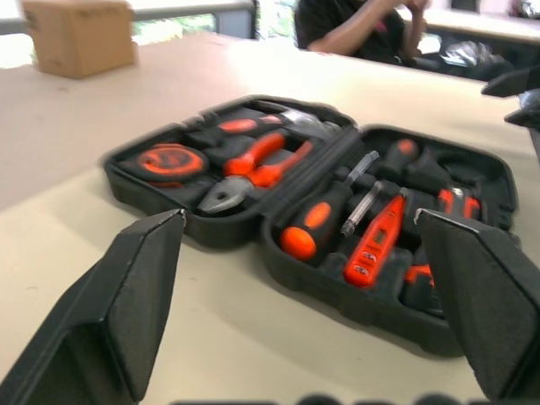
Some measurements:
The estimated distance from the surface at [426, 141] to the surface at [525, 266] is 323 millimetres.
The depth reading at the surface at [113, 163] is 268 millimetres.
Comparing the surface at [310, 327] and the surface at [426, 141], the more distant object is the surface at [426, 141].
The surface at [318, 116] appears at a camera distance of 411 millimetres.
